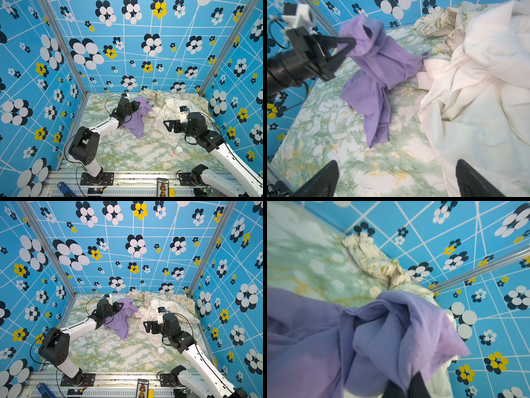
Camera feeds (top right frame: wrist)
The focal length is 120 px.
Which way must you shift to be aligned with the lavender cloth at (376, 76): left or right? Left
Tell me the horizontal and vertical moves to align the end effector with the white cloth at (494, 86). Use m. Right: 0.165 m; up: 0.013 m
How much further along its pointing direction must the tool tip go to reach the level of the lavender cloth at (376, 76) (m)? 0.257 m
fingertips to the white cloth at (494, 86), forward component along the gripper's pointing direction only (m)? 0.123 m
